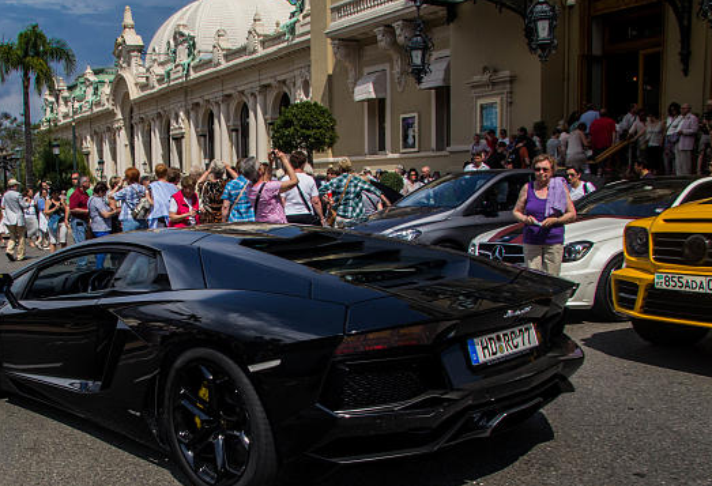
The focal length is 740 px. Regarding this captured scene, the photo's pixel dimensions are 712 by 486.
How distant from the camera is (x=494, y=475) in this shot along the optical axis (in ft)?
11.7

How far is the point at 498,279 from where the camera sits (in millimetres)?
3845

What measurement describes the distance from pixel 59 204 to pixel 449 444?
17071 mm

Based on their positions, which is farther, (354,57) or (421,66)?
(354,57)

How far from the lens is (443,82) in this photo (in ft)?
74.3

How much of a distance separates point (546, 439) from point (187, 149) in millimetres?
51109

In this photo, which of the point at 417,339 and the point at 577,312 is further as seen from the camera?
the point at 577,312

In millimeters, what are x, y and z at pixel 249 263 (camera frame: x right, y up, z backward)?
(-525, -101, -3638)

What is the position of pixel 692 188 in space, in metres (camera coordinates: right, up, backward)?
(3.39, 0.55, -7.58)

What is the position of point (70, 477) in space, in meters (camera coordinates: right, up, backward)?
(-1.47, -1.20, -3.72)

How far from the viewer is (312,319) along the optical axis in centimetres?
310

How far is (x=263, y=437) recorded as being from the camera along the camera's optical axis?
3079 mm

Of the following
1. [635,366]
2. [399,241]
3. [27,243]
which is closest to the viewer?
[399,241]

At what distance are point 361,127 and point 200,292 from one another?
24.3m

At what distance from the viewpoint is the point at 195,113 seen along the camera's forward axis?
51.8 meters

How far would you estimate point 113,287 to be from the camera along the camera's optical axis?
4.07 metres

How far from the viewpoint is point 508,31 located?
1983 cm

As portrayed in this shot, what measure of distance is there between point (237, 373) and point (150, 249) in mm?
1198

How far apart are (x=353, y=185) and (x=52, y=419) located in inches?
296

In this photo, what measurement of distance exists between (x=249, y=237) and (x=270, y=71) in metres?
37.5

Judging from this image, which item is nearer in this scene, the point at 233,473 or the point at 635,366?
the point at 233,473

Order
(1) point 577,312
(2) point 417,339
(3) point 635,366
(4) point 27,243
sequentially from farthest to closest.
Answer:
1. (4) point 27,243
2. (1) point 577,312
3. (3) point 635,366
4. (2) point 417,339
